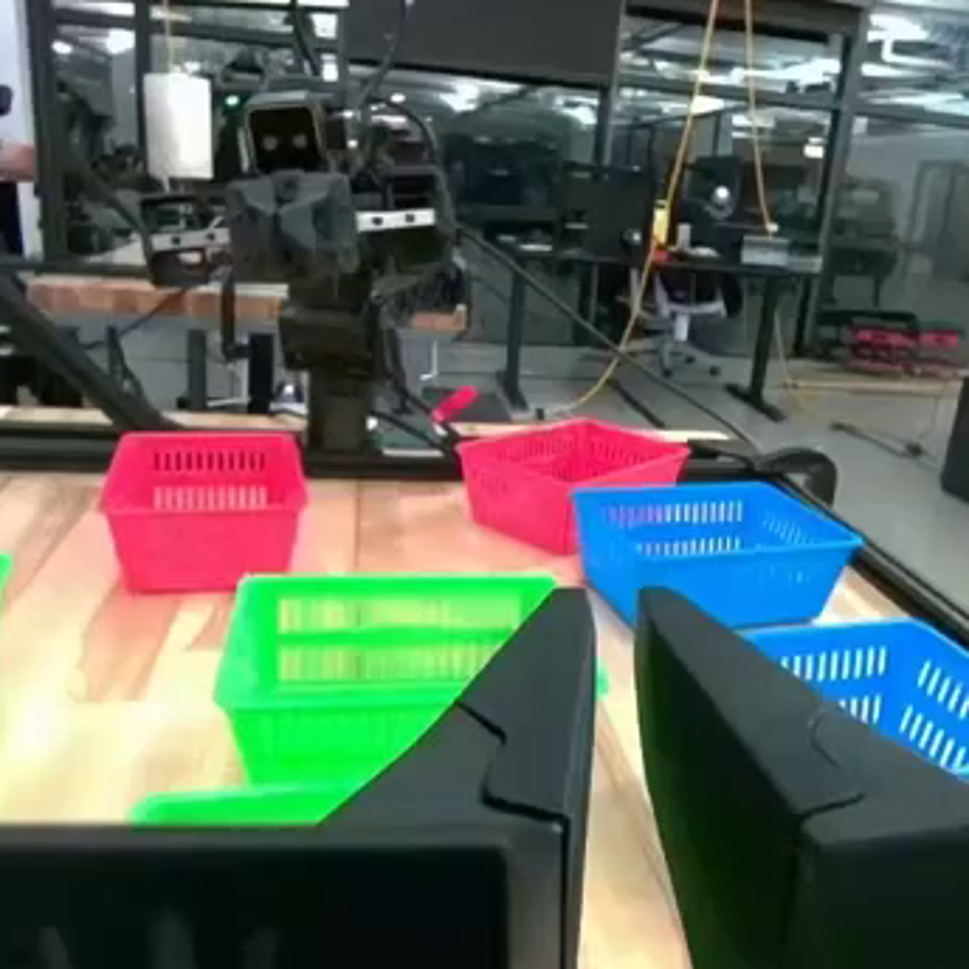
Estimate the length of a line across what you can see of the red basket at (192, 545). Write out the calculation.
Physical size ≈ 10.6 cm
Edge pixels: (102, 511), (299, 511)
Apparent size = 299 − 102 = 197 px
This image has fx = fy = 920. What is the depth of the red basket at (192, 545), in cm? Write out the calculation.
Distance = focal length × physical size / apparent size = 920 × 10.6 / 197 = 49.5 cm
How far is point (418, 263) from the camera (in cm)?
57.9
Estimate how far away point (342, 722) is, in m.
0.347
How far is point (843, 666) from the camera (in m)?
0.443
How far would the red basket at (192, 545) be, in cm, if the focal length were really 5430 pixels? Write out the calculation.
Distance = focal length × physical size / apparent size = 5430 × 10.6 / 197 = 292.2 cm
